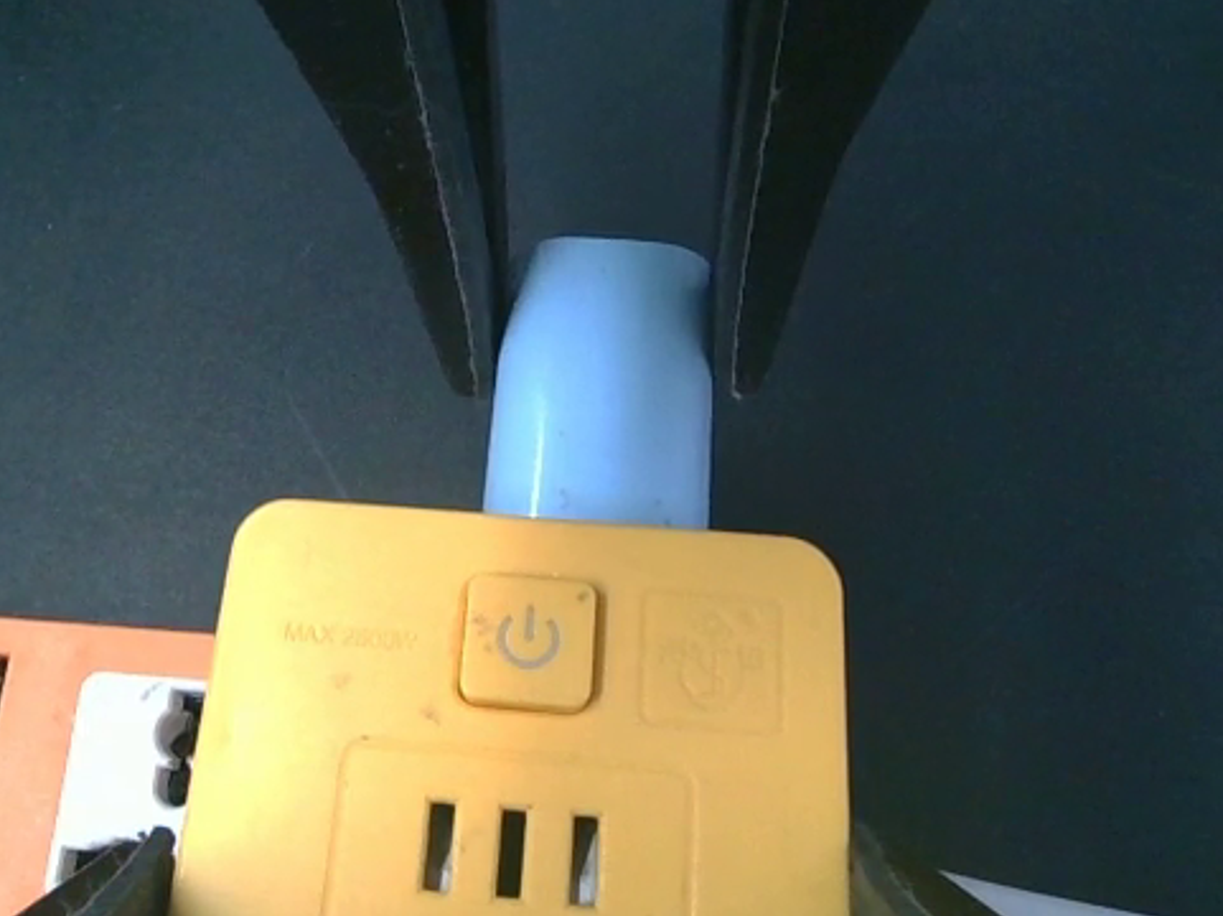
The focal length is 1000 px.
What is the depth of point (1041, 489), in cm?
19.2
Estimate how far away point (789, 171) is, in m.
0.10
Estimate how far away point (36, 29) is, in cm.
23.2
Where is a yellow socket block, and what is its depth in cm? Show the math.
Location: (509, 889)
Edges: (186, 825), (847, 825)
Size in the image = 847 - 186 = 661 px
Real size ≈ 5.8 cm
Distance from the camera = focal length * real size / size in the image = 1000 * 5.8 / 661 = 8.8 cm
